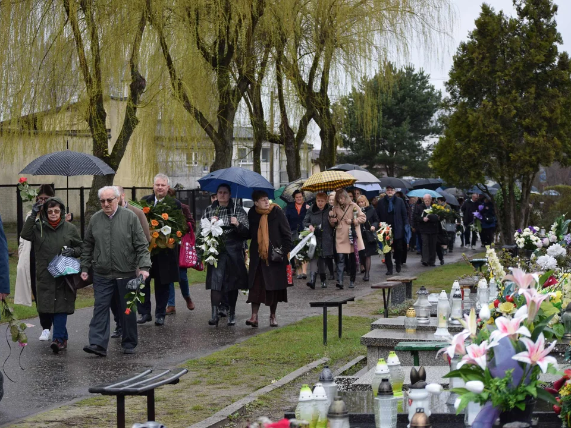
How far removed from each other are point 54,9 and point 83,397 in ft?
35.5

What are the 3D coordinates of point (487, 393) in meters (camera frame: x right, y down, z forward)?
(0.94, 0.84, 4.00)

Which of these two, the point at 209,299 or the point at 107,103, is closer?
the point at 209,299

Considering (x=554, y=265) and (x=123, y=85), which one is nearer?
(x=554, y=265)

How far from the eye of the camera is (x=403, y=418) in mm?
5146

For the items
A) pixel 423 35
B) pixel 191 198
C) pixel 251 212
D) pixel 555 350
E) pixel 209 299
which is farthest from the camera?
pixel 191 198

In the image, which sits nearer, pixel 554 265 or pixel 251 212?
pixel 554 265

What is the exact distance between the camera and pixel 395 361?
590cm

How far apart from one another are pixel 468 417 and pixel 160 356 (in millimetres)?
5815

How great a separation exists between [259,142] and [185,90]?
7.68 m

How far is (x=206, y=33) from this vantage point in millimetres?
19151

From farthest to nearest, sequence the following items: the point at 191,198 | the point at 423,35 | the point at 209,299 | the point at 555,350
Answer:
the point at 191,198, the point at 423,35, the point at 209,299, the point at 555,350

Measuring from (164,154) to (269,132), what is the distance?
4.60 m

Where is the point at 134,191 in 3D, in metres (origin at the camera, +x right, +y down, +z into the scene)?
(-4.25, -0.65, 24.15)

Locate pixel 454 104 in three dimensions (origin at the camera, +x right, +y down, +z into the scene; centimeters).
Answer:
(446, -288, 2270)

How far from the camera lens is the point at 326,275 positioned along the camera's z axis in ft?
60.5

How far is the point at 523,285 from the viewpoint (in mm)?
4285

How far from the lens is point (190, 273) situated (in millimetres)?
20316

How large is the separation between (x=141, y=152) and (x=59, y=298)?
10292mm

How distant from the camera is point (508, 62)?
2170 cm

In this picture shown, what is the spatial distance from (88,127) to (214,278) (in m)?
8.27

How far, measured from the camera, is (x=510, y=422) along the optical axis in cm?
408

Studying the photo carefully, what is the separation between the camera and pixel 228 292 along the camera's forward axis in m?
12.3
